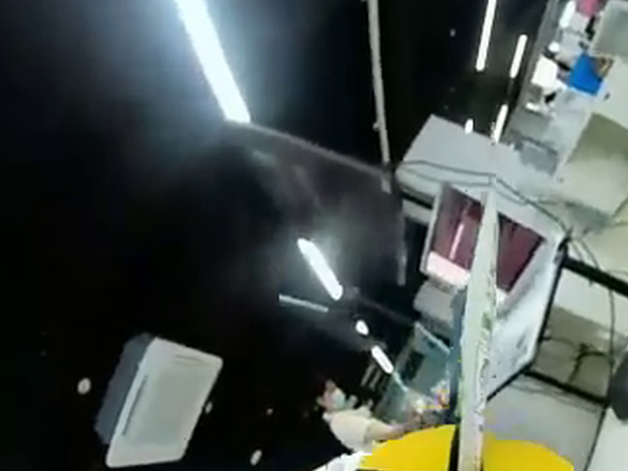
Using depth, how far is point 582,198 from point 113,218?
around 3.55 m
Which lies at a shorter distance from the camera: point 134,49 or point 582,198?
point 134,49
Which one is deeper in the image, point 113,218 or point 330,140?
point 330,140
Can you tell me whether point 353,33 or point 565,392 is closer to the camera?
point 565,392
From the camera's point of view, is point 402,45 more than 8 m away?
no
